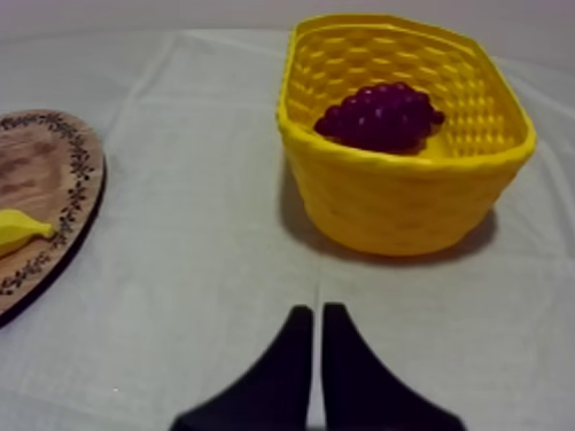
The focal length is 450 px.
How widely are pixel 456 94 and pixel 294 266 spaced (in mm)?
236

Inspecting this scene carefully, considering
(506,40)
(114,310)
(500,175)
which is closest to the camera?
(500,175)

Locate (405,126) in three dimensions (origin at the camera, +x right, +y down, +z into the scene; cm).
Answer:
(10.4, -7.9, 38.0)

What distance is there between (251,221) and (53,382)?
0.19 meters

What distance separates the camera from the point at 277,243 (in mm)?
332

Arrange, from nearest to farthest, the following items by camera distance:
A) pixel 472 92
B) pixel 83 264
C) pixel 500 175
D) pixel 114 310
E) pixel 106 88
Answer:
pixel 500 175 < pixel 114 310 < pixel 83 264 < pixel 472 92 < pixel 106 88

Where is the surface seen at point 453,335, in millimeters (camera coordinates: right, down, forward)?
(110, 81, 276)

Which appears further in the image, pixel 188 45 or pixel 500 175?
pixel 188 45

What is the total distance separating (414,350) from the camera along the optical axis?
0.27m

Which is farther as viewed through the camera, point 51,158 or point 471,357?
point 51,158

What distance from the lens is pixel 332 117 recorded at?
38.4 centimetres

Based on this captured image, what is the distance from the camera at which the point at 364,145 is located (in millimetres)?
388

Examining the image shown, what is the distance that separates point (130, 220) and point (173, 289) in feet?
0.26

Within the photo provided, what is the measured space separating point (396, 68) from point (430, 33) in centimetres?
5.1

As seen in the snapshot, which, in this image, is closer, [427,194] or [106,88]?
[427,194]

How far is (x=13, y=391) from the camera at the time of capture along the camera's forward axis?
0.793 ft

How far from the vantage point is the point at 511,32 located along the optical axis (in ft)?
1.80

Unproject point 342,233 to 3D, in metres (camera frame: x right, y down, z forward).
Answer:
(0.038, 0.012, 0.308)

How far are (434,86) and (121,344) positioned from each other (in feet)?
1.20

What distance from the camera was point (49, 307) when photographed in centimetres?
28.9

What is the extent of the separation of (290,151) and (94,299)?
17.3 cm

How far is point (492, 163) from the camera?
24.0 centimetres

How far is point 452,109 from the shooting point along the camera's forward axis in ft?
1.34
